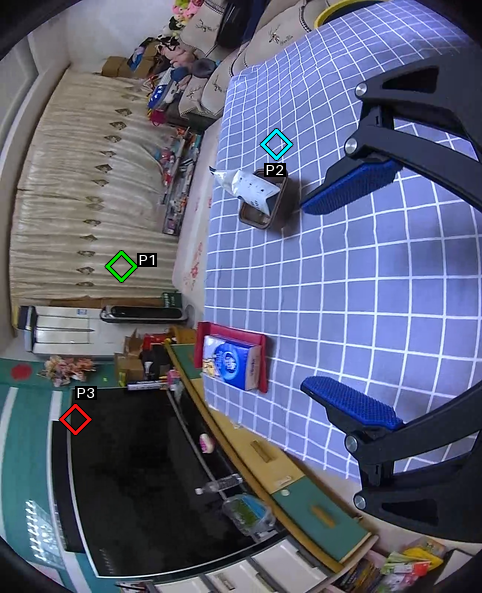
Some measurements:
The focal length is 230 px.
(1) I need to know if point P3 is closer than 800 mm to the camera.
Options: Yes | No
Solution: No
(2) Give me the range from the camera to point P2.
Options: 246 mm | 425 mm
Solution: 246 mm
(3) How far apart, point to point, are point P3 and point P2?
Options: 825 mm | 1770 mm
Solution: 1770 mm
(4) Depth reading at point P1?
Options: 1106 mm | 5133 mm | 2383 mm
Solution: 2383 mm
